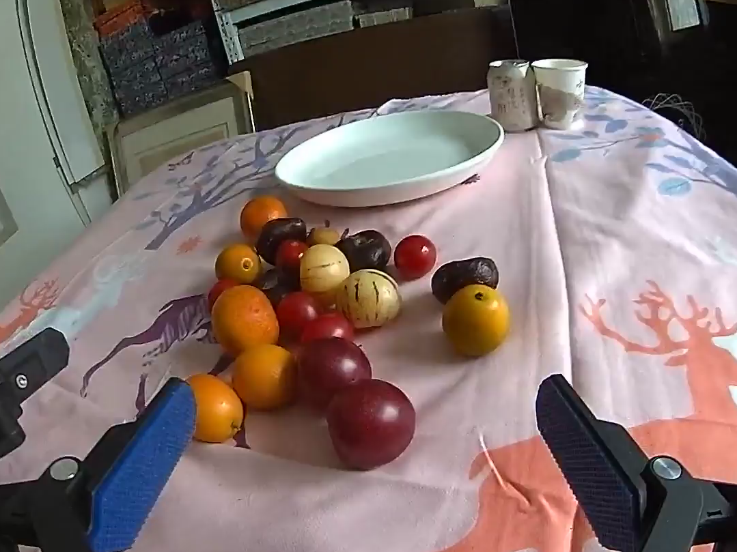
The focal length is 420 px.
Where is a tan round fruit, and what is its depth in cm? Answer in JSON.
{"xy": [367, 297], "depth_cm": 24.2}
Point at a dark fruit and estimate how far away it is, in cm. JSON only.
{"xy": [371, 417], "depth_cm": 16.3}
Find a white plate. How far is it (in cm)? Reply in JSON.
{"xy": [378, 161], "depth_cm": 48.9}
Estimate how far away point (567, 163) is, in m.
0.388
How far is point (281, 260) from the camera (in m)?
0.309
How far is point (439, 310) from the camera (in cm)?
25.8
